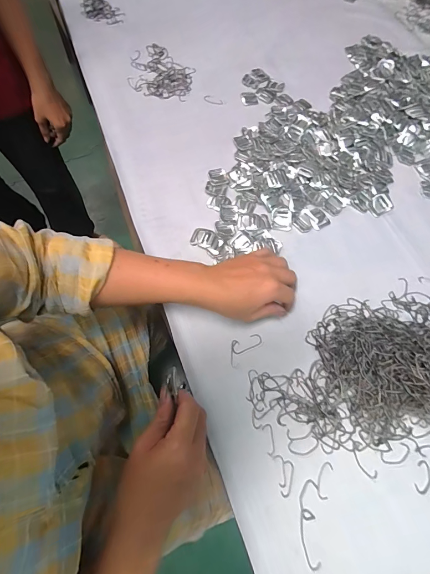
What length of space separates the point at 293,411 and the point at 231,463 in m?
0.094

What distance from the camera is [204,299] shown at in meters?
0.362

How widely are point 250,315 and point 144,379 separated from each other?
265 millimetres

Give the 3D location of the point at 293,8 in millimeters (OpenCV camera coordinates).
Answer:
(192, -682, 682)

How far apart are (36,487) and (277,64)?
2.492ft

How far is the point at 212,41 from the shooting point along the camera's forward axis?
2.086 ft

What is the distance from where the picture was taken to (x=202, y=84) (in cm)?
58.0

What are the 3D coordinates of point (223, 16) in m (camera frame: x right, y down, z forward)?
(0.019, -0.645, 0.663)

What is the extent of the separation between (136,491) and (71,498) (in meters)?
0.050

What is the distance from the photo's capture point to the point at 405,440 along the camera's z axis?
0.421 m

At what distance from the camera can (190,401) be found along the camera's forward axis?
320 mm

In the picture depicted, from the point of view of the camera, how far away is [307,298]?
463 millimetres

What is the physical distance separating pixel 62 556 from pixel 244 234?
387 mm

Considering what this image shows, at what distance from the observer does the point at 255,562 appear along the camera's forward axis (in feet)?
1.227

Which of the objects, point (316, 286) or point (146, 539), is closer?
point (146, 539)

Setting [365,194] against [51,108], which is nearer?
[365,194]

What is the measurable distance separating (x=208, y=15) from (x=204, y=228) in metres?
0.629

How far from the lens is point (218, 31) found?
0.645 m

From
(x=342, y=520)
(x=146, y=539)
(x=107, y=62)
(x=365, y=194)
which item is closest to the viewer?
(x=146, y=539)

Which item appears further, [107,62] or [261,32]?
[261,32]

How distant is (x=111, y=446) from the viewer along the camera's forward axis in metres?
0.379

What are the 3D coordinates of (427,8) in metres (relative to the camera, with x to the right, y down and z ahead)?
(0.539, -0.708, 0.719)

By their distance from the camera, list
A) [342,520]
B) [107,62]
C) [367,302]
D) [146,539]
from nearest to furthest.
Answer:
[146,539]
[342,520]
[367,302]
[107,62]
